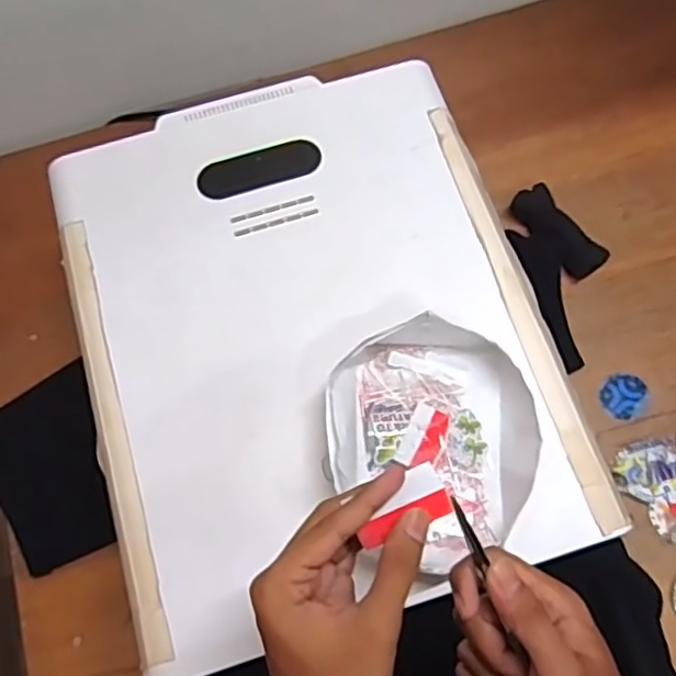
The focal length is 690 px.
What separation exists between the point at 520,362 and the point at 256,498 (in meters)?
0.25

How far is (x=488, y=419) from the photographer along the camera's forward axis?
57.7cm

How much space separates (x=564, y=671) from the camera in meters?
0.35

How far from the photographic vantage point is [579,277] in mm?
802

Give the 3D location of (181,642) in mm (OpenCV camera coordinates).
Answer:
(-121, 235, 533)

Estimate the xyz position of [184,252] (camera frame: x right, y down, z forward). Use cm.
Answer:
(-14.4, -8.0, 65.4)

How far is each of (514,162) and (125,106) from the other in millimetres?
584

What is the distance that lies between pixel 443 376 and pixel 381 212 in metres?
0.17

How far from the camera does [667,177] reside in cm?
85.4

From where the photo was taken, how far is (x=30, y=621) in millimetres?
697

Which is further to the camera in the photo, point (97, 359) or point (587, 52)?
point (587, 52)

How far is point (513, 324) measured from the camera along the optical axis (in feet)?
2.01

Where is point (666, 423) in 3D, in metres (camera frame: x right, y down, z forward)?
(0.355, 0.092, 0.741)

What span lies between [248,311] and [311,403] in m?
0.10

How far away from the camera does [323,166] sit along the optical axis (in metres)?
0.68

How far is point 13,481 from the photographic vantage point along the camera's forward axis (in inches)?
28.80

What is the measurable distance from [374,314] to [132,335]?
0.721 ft

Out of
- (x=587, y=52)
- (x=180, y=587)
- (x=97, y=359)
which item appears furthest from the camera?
(x=587, y=52)

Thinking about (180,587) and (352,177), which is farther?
(352,177)

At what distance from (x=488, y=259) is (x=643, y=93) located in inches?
17.12

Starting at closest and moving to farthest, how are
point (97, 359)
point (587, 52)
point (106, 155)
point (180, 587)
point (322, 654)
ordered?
1. point (322, 654)
2. point (180, 587)
3. point (97, 359)
4. point (106, 155)
5. point (587, 52)

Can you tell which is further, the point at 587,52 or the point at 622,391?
the point at 587,52

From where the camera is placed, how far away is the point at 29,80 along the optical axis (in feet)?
3.20
